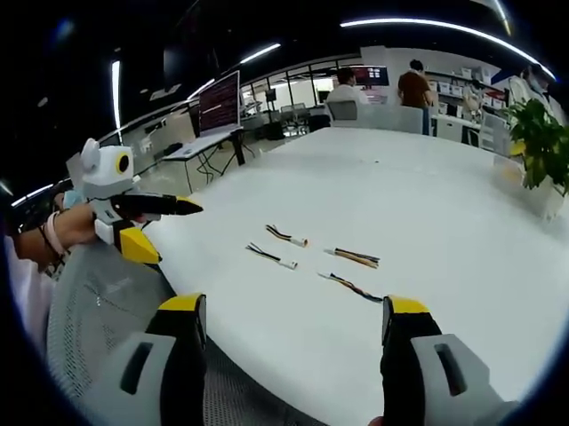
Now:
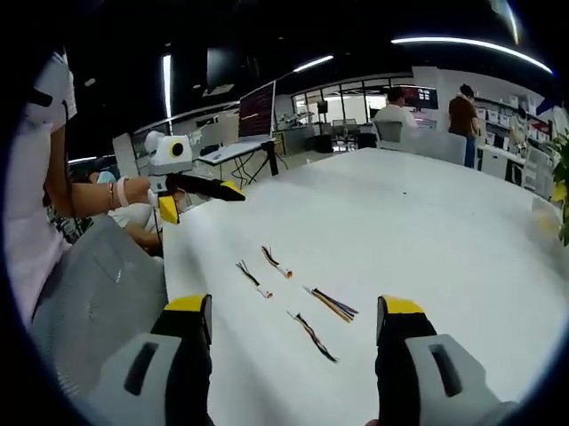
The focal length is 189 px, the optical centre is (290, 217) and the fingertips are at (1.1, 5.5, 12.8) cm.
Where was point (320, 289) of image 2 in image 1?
[339, 248]
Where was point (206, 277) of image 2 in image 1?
[218, 265]
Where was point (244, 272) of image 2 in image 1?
[257, 252]
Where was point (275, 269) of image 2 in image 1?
[288, 242]
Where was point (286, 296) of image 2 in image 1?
[311, 262]
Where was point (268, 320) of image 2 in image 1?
[302, 287]
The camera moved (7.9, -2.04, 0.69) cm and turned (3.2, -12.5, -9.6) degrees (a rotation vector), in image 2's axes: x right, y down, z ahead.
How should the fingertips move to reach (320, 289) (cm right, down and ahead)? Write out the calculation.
Same point in image 1: (339, 248)
Lens distortion: small
Corrected for the turn = (339, 248) rotated by (-3.2, 12.5, 9.6) degrees = (380, 274)
Parallax in x = 380 - 320 = 60 px
Pixels from centre = 380 - 290 = 90 px
Depth = (focal length * move right - pixels from centre * move ahead) / parallax = (189 * 7.9 - 90 * 0.69) / 60 = (1493.1 - 62.1) / 60 = 1431 / 60 = 23.9 cm
Right of the camera: about 4.1 cm
Down from the camera: about 9.8 cm
Offset = (right, down, depth) - fingertips = (4.1, 9.8, 23.9) - (1.1, 5.5, 12.8) = (3.0, 4.3, 11.1) cm
Between the fingers? no
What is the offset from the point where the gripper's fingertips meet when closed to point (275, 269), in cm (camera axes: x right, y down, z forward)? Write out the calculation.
Same point in image 1: (288, 242)
Lens distortion: small
Corrected for the turn = (288, 242) rotated by (-3.2, 12.5, 9.6) degrees = (325, 256)
Parallax in x = 325 - 275 = 50 px
Pixels from centre = 325 - 290 = 35 px
Depth = (focal length * move right - pixels from centre * move ahead) / parallax = (189 * 7.9 - 35 * 0.69) / 50 = (1493.1 - 24.15) / 50 = 1468.95 / 50 = 29.4 cm
Right of the camera: about -2.4 cm
Down from the camera: about 8.4 cm
Offset = (right, down, depth) - fingertips = (-2.4, 8.4, 29.4) - (1.1, 5.5, 12.8) = (-3.5, 2.9, 16.6) cm
Between the fingers? no
